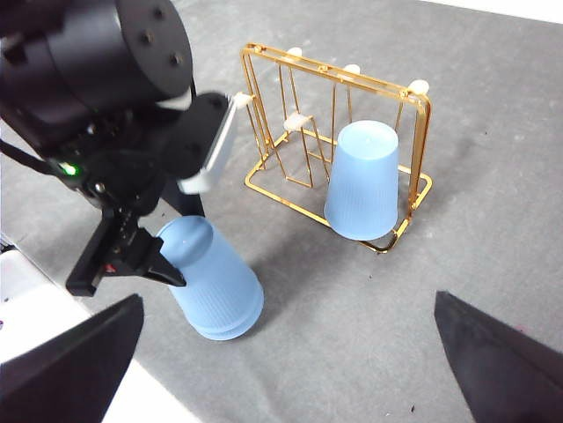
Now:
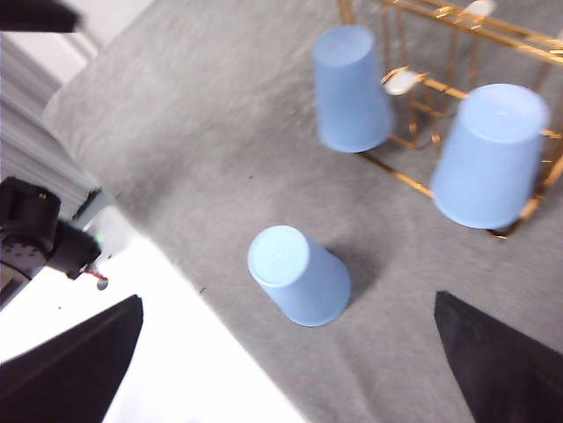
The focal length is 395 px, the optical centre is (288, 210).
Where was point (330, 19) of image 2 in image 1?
[238, 88]
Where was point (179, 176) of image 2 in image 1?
[90, 217]
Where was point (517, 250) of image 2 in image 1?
[391, 260]
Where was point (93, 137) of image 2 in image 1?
[1, 185]
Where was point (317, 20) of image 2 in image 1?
[227, 88]
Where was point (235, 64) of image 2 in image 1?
hidden
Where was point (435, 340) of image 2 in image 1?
[329, 340]
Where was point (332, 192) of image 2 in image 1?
[240, 223]
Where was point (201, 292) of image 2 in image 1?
hidden
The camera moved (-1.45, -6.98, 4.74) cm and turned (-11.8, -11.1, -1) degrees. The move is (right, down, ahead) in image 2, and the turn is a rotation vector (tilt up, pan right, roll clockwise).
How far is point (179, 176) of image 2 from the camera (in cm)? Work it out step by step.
Match in image 1: (90, 217)
Lens distortion: small
With the camera's turn undone = (90, 217) rotated by (11.8, 11.1, 1) degrees = (177, 134)
Parallax in y = 134 - 176 = -42 px
Pixels from centre = 134 - 210 = -76 px
Depth = (focal length * move down - pixels from centre * move ahead) / parallax = (395 * (-6.98) - (-76) * 4.74) / (-42) = (-2757.1 - (-360.24)) / (-42) = -2396.86 / (-42) = 57.1 cm
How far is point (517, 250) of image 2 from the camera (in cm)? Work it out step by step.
Match in image 1: (391, 260)
Lens distortion: small
With the camera's turn undone = (391, 260) rotated by (11.8, 11.1, 1) degrees = (477, 181)
Parallax in y = 181 - 250 = -69 px
Pixels from centre = 181 - 210 = -29 px
Depth = (focal length * move down - pixels from centre * move ahead) / parallax = (395 * (-6.98) - (-29) * 4.74) / (-69) = (-2757.1 - (-137.46)) / (-69) = -2619.64 / (-69) = 38.0 cm
